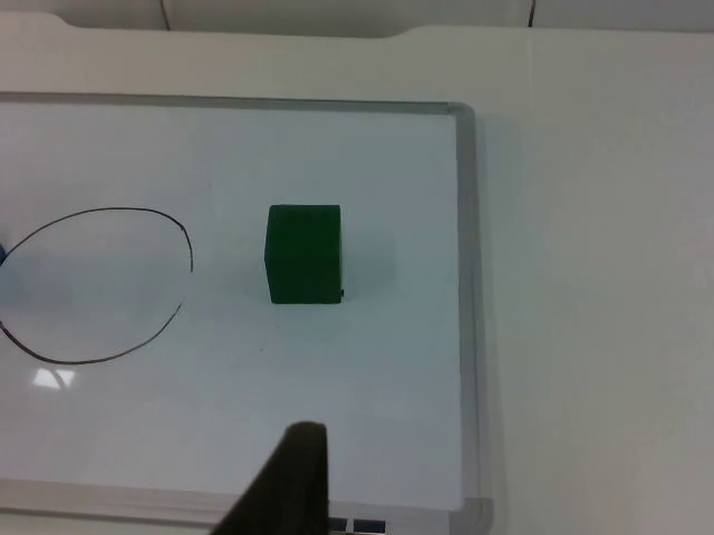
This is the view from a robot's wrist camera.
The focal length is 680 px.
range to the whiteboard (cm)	42.1
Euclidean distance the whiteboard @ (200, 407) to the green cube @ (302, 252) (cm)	11.5
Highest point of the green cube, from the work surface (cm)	5.8
